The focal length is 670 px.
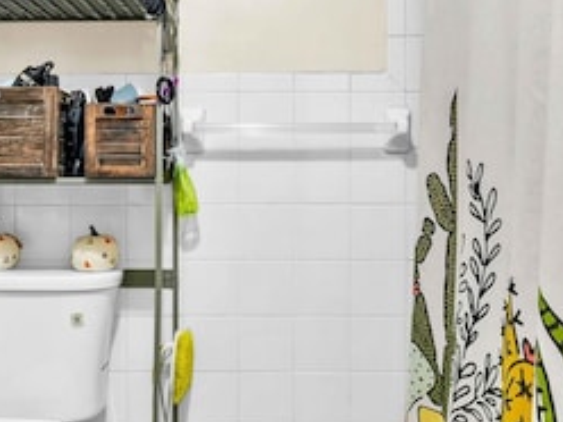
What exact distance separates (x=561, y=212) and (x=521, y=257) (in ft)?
0.61

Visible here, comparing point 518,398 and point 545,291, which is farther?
point 518,398

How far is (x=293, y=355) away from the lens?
1980 millimetres

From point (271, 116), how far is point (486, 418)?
3.36ft

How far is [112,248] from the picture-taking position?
1.88m

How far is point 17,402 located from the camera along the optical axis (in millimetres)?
1788

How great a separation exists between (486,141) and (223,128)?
0.85 m

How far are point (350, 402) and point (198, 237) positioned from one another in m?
0.65

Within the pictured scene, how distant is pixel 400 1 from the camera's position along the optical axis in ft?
6.34

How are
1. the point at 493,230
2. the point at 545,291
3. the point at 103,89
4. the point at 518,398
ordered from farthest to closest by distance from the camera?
the point at 103,89
the point at 493,230
the point at 518,398
the point at 545,291

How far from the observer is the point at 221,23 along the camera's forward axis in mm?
1927

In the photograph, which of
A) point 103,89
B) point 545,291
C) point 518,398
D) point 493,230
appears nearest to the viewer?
point 545,291

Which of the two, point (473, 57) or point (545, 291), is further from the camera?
point (473, 57)

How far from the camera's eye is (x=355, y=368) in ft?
6.49

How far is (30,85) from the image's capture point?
173cm

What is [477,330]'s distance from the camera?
1318 millimetres

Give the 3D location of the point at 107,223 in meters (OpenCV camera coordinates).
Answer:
(-0.50, 0.03, 1.93)

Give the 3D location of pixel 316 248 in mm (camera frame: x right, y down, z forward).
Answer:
(103, 104, 1965)

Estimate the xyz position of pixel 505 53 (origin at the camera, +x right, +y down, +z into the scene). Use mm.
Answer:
(399, -283, 1182)

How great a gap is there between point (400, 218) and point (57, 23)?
115 cm

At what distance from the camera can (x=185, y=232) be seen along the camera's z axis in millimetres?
1960

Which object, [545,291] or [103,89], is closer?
[545,291]

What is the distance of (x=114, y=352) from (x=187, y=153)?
61cm
